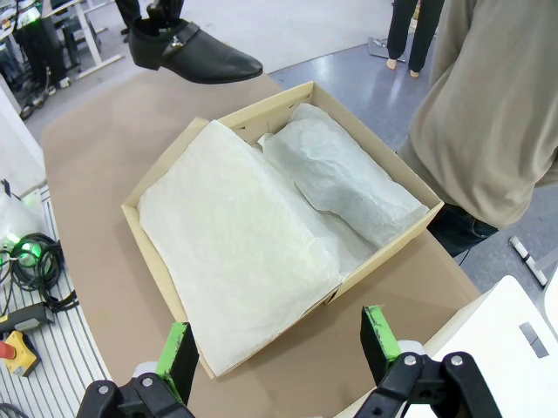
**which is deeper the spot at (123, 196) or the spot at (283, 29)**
the spot at (283, 29)

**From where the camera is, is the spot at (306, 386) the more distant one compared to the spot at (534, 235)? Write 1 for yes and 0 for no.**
0

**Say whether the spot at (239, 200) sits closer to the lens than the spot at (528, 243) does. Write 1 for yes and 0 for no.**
1

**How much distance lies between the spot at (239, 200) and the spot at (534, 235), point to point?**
141.0 centimeters

